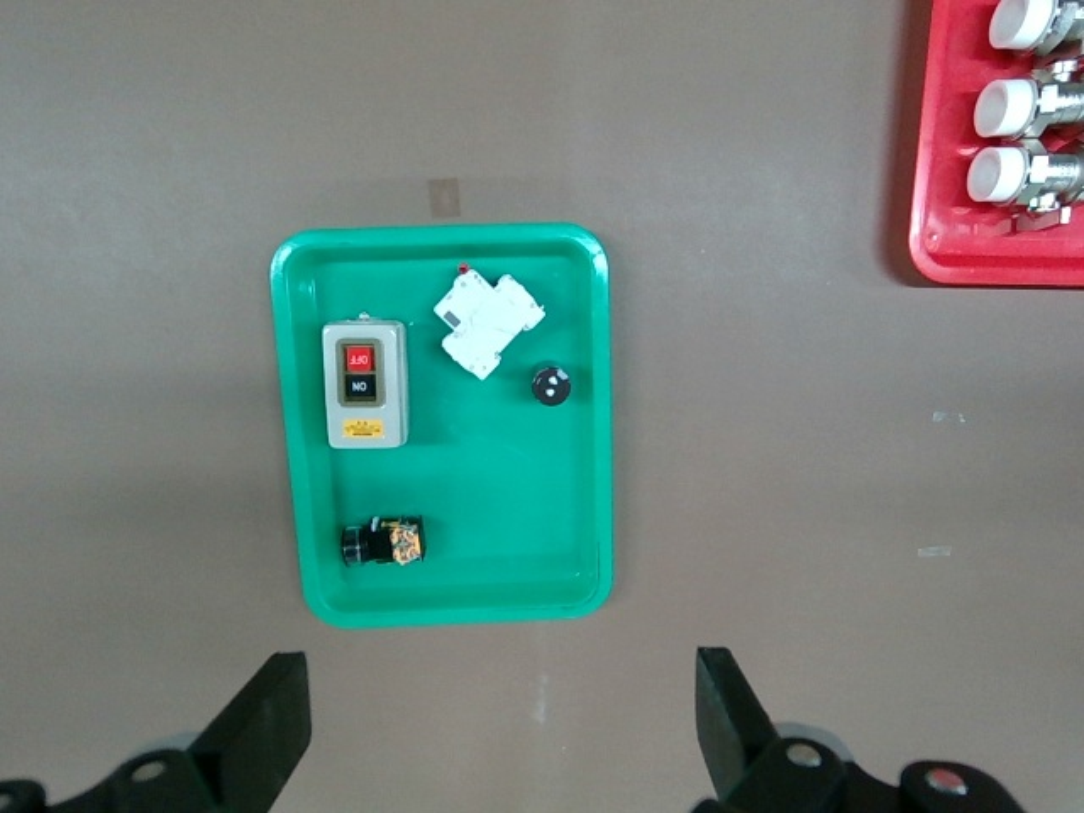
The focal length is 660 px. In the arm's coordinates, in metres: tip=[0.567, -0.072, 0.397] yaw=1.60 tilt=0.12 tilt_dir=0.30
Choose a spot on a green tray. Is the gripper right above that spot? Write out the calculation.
Green tray: pixel (505, 475)
Going straight down, the gripper lands at: (520, 393)
Gap right in the picture: about -0.014 m
Gap up in the picture: about -0.071 m
Picture right, in the arm's axes = (cos(yaw), sin(yaw)) = (cos(1.60), sin(1.60)) = (-0.029, 1.000)
Picture up, in the arm's axes = (-sin(yaw), cos(yaw)) = (-1.000, -0.029)
Move = gap right * picture right + gap up * picture up = -0.014 * (-0.029, 1.000) + (-0.071) * (-1.000, -0.029) = (0.071, -0.012) m
Goal = tip + move = (0.567, -0.072) + (0.071, -0.012) = (0.638, -0.084) m
Distance to move = sqrt(0.071^2 + (-0.012)^2) = 0.072 m
Lined up (within 0.02 m)? 0.072 >= 0.02, so no
